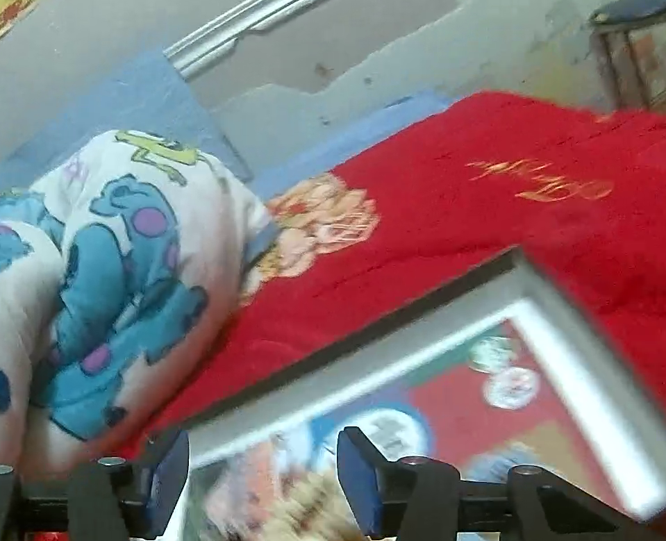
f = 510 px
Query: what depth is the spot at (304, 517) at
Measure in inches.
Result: 10.9 in
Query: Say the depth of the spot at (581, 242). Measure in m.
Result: 0.344 m
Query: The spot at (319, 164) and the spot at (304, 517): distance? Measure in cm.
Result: 74.2 cm
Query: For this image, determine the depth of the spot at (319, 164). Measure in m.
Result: 0.937 m
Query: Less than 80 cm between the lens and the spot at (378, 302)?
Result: Yes
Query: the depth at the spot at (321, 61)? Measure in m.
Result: 1.185 m
